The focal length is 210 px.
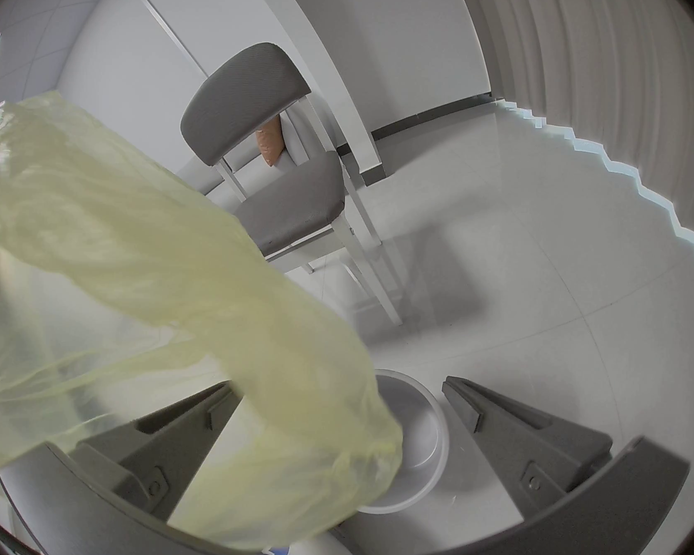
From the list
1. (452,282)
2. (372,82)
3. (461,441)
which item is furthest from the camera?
(372,82)

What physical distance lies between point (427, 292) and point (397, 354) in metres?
0.215

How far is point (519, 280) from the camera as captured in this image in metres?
0.527

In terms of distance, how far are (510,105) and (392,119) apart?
0.951 metres

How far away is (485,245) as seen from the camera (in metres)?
0.647

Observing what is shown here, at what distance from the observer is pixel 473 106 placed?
1.333 m

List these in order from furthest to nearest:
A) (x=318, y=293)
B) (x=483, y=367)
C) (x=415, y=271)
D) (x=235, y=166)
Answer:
1. (x=235, y=166)
2. (x=318, y=293)
3. (x=415, y=271)
4. (x=483, y=367)

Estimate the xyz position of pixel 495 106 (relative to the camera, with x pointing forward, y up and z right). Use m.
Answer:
(1.217, 1.346, 1.192)

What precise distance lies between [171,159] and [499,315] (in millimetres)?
2797

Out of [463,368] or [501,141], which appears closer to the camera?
[463,368]

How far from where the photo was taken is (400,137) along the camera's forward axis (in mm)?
1473

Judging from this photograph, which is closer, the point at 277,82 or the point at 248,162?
the point at 277,82

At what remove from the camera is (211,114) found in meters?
0.447

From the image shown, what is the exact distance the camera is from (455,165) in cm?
97.9

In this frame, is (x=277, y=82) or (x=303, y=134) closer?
(x=277, y=82)

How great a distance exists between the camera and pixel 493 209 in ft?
2.334

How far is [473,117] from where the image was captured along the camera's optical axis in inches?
48.55

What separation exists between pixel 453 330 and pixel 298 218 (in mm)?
489

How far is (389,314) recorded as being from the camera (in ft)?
1.933

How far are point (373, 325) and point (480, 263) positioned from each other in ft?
1.296

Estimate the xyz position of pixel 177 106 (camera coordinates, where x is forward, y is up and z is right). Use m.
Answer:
(1.260, 1.528, -1.505)

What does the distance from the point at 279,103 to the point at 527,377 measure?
0.922 meters

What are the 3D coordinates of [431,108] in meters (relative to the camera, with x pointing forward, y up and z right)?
(1.397, 1.364, 0.696)
